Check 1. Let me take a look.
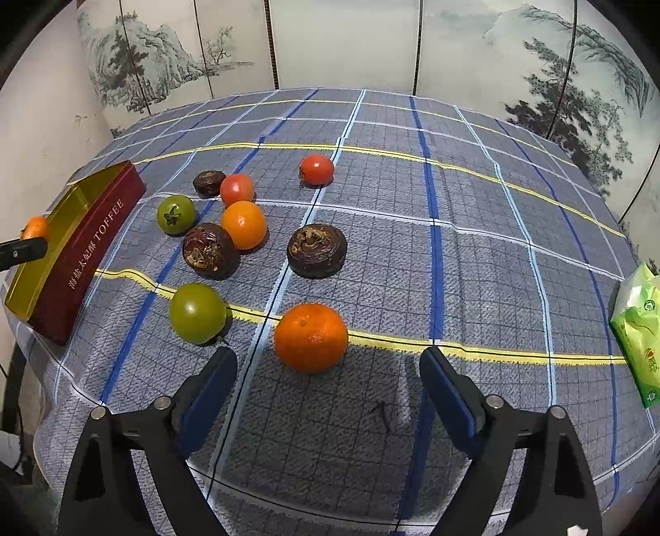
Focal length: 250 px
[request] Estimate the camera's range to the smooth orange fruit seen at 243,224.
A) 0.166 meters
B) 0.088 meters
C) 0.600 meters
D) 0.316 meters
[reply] A
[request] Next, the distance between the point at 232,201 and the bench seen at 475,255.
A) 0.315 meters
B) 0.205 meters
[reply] B
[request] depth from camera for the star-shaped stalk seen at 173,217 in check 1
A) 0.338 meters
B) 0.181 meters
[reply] B
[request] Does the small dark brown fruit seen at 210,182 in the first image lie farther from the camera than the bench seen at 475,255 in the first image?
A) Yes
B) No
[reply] A
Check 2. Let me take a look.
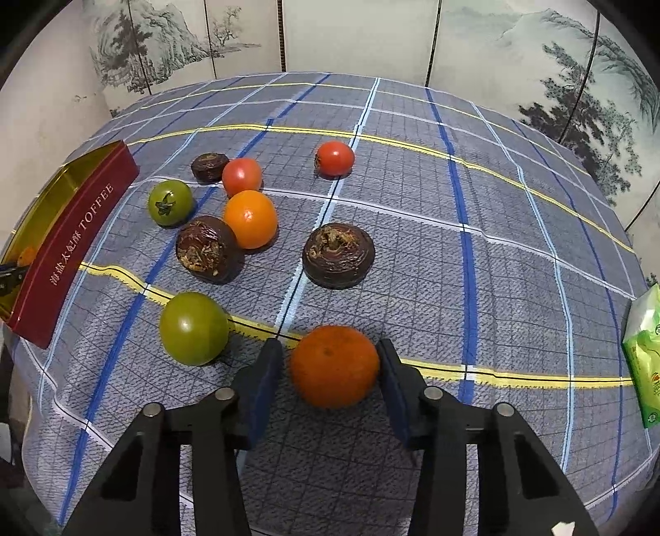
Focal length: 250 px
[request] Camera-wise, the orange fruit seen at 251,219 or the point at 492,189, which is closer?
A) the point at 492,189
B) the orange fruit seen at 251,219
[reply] B
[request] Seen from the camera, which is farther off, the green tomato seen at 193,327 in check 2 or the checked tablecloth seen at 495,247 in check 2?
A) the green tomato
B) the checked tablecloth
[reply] B
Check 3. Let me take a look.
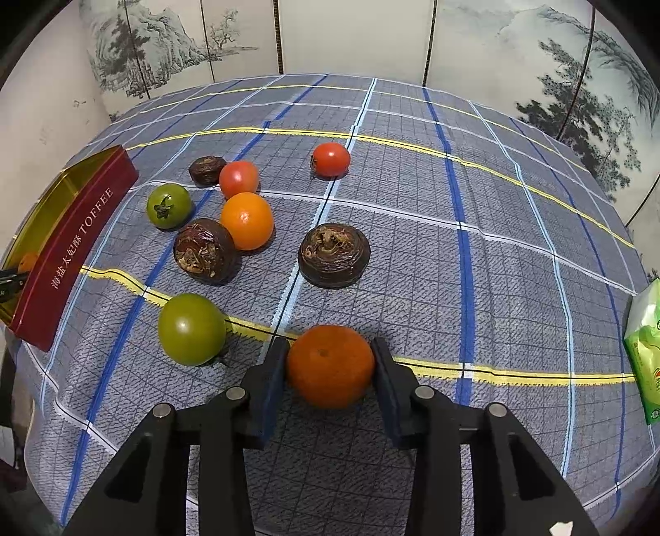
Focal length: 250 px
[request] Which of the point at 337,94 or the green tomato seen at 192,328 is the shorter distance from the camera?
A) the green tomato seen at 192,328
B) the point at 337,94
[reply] A
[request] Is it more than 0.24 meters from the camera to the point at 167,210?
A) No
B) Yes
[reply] A
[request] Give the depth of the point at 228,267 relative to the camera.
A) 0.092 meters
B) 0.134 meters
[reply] B
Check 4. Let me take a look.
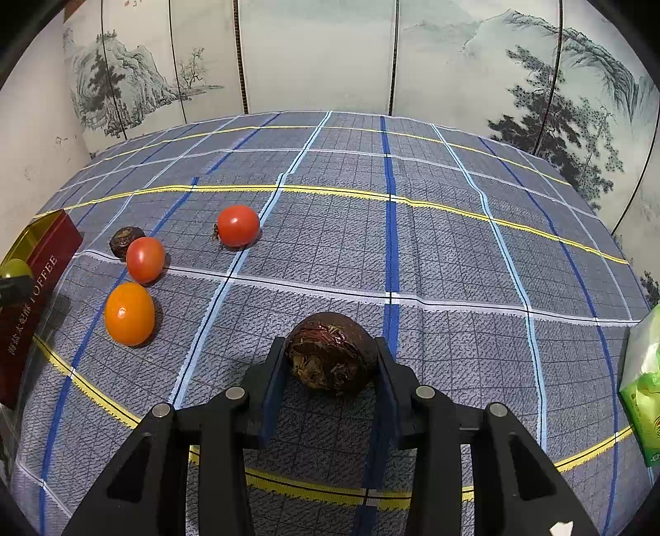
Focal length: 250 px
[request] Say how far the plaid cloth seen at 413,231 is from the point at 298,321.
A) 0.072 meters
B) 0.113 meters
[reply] B
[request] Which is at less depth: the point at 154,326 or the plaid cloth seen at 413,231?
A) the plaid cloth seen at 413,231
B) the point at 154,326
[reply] B
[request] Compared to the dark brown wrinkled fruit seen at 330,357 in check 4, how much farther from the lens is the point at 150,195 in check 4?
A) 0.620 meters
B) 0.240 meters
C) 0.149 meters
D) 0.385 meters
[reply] C
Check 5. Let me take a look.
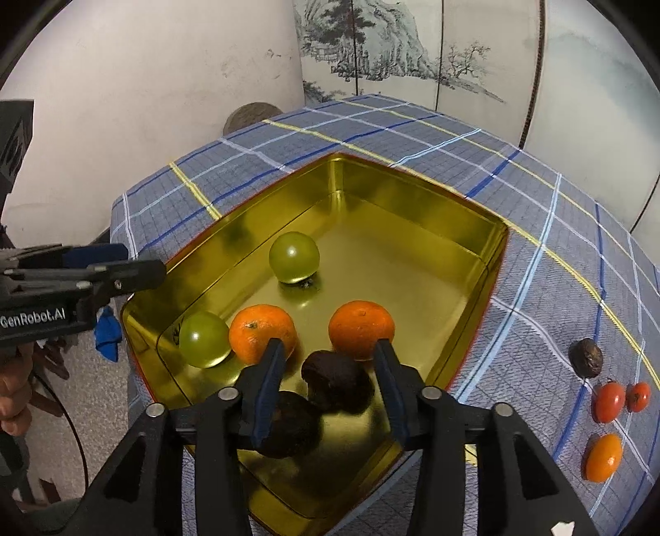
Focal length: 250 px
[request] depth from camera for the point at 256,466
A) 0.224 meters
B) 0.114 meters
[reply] B
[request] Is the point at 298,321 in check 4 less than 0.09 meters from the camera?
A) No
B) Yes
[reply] A
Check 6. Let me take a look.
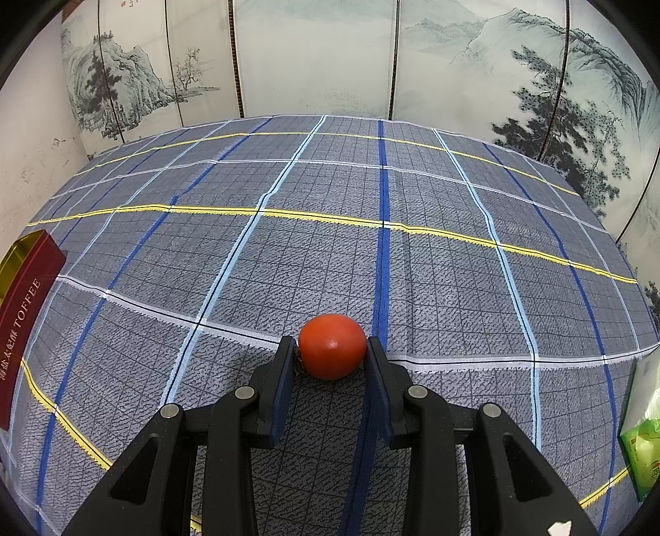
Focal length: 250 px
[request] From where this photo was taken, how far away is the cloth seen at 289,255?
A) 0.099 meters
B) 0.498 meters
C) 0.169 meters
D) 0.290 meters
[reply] C
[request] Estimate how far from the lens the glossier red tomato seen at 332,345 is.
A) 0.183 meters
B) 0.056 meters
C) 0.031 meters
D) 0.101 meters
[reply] D
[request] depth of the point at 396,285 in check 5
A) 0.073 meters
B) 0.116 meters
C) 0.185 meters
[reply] C
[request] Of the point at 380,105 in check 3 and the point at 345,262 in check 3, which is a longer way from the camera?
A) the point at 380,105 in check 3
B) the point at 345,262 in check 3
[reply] A
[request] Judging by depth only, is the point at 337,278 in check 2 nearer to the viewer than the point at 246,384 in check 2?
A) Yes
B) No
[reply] B
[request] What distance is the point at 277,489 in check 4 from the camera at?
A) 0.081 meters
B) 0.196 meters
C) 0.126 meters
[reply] A
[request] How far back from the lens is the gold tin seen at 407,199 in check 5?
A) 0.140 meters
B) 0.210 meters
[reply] B
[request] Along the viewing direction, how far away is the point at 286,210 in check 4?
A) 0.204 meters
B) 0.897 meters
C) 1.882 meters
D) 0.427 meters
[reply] A
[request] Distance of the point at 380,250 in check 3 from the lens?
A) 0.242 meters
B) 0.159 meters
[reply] B
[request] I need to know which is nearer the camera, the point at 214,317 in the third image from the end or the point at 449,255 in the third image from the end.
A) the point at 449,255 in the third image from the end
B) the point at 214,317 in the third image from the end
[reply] B
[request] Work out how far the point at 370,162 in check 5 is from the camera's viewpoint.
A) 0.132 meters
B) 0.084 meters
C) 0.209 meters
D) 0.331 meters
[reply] C
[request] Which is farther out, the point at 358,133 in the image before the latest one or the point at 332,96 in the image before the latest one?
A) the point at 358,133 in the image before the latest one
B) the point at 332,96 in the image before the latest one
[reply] B
